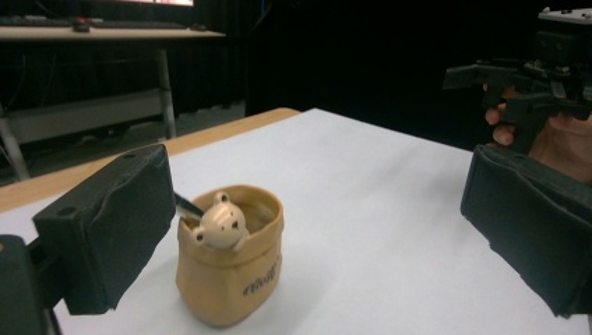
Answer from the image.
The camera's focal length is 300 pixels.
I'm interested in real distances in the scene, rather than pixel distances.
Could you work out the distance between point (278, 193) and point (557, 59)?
348 mm
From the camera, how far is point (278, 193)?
399 mm
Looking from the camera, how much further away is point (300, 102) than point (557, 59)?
1110 mm
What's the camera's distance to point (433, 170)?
487 mm
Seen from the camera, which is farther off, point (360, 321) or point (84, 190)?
Point (360, 321)
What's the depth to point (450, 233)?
347 mm
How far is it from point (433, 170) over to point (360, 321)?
321 mm
